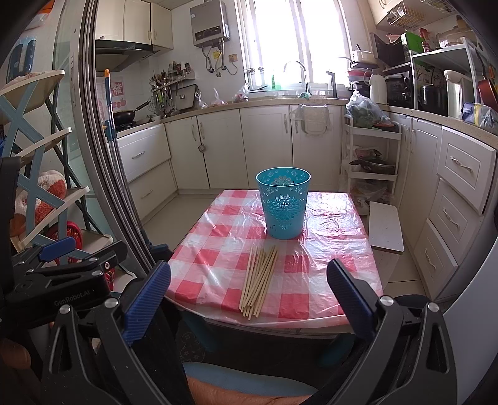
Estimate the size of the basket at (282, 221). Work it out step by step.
Actual span ≈ 19.5 cm
Edge pixels: (283, 167), (283, 239)
Span in the image = 239 - 167 = 72 px
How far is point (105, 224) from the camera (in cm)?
58.6
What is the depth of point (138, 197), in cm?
132.3
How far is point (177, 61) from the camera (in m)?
1.556
